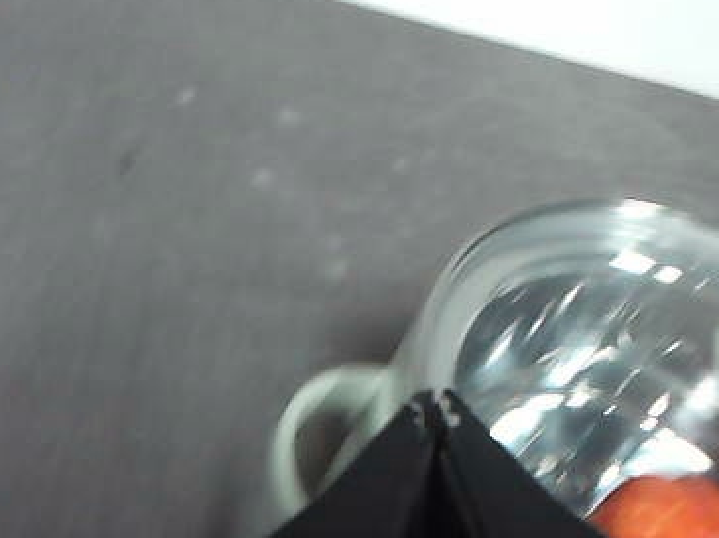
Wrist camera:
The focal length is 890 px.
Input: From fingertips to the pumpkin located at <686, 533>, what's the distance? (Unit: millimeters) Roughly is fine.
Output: 197 millimetres.
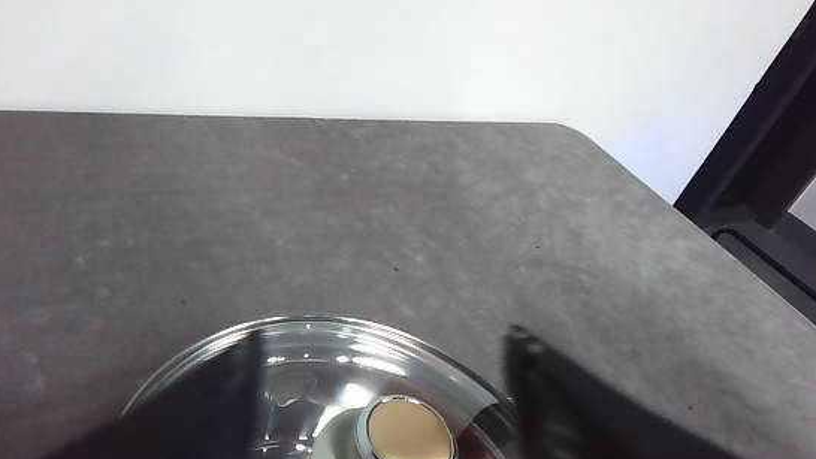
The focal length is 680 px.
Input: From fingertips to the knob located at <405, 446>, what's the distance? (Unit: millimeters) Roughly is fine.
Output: 162 millimetres.
